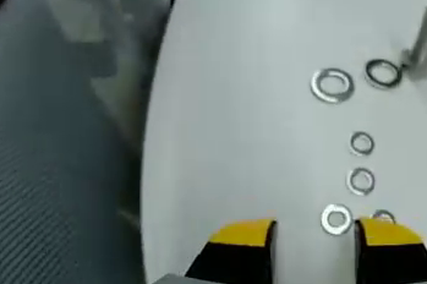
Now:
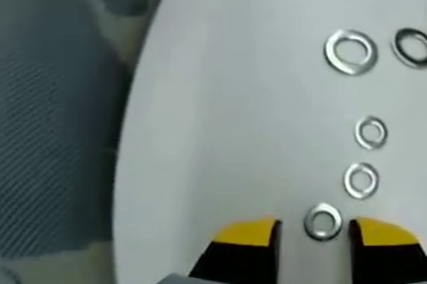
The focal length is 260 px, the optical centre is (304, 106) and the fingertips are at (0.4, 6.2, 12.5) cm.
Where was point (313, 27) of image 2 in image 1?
[296, 69]
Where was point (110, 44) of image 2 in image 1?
[104, 103]
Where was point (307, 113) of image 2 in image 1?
[305, 137]
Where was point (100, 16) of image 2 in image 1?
[94, 76]
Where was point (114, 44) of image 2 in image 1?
[111, 101]
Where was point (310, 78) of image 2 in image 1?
[300, 111]
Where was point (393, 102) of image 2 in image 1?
[373, 118]
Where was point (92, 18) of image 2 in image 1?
[87, 79]
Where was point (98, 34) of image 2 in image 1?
[93, 94]
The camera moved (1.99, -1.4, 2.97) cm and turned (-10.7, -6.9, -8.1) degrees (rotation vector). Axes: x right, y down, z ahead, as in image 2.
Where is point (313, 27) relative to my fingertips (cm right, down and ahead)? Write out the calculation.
In image 1: (296, 69)
Lens distortion: small
Without the rotation = (296, 69) rotated by (10.7, 6.9, 8.1) degrees = (337, 19)
Shift in x = 337 - 313 = 24 px
Pixels from centre = 337 - 304 = 33 px
Depth = (focal length * move right - pixels from centre * move ahead) / shift = (260 * 1.99 - 33 * 2.97) / 24 = (517.4 - 98.01) / 24 = 419.39 / 24 = 17.5 cm
Right of the camera: about 0.6 cm
Down from the camera: about -5.5 cm
Offset = (right, down, depth) - fingertips = (0.6, -5.5, 17.5) - (0.4, 6.2, 12.5) = (0.2, -11.7, 5.0) cm
Is that point where the fingertips would close? no
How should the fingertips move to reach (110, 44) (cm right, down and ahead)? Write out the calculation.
In image 1: (104, 103)
Lens distortion: too large to triangulate
Depth: about 16.7 cm
Right of the camera: about -16.1 cm
Down from the camera: about -5.1 cm
Offset = (right, down, depth) - fingertips = (-16.1, -5.1, 16.7) - (0.4, 6.2, 12.5) = (-16.5, -11.3, 4.2) cm
Is that point where the fingertips would close? no
